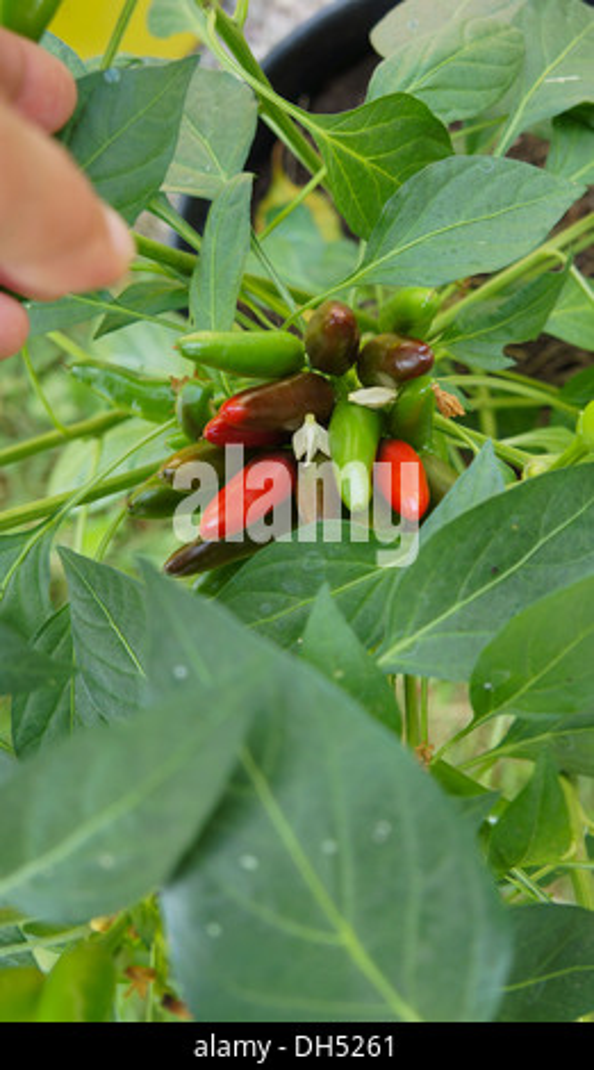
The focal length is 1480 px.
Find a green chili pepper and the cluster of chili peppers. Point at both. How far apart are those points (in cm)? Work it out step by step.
Green chili pepper: pixel (246, 351), depth ~ 39.9 cm
Cluster of chili peppers: pixel (299, 424), depth ~ 40.9 cm
Gap in the image plane ~ 2.3 cm
Depth gap = 40.9 - 39.9 = 1.0 cm
Total distance = sqrt(gap in the image plane**2 + depth gap**2) = sqrt(2.3**2 + 1.0**2) = 2.5 cm
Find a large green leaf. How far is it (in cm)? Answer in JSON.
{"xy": [322, 854], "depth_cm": 28.2}
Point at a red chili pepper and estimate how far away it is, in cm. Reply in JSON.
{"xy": [281, 404], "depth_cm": 40.1}
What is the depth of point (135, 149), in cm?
37.1
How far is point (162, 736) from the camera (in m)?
0.273
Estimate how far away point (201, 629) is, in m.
0.285
